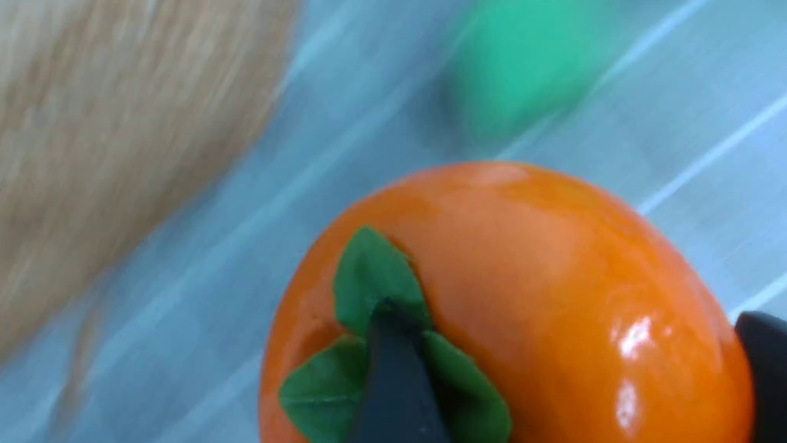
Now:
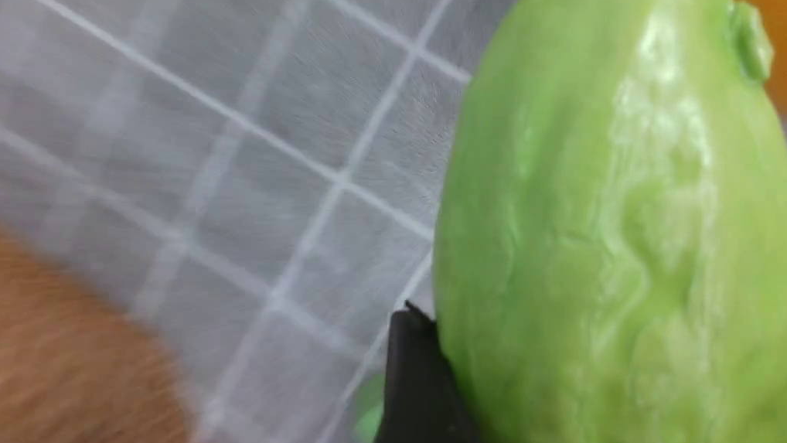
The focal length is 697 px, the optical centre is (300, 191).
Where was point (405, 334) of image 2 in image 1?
on the gripper
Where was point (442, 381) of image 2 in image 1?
on the gripper
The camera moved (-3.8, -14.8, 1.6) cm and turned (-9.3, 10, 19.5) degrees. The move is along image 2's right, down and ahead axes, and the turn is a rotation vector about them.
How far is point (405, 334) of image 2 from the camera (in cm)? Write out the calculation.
Match in image 1: it moves with the camera, so can't triangulate
Depth ≈ 10.7 cm
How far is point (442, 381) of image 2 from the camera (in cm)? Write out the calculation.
Match in image 1: it moves with the camera, so can't triangulate
Depth ≈ 9.0 cm
